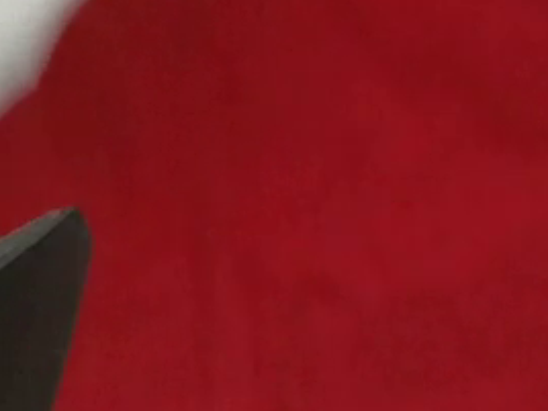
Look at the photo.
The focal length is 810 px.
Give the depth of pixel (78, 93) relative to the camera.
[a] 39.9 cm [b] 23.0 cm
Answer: b
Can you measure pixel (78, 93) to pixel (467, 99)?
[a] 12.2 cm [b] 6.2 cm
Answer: a
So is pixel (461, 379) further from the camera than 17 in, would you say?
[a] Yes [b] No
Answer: b
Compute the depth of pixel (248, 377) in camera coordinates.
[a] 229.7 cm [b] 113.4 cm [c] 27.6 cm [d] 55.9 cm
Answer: c
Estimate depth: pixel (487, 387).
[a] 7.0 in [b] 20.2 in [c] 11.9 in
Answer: c
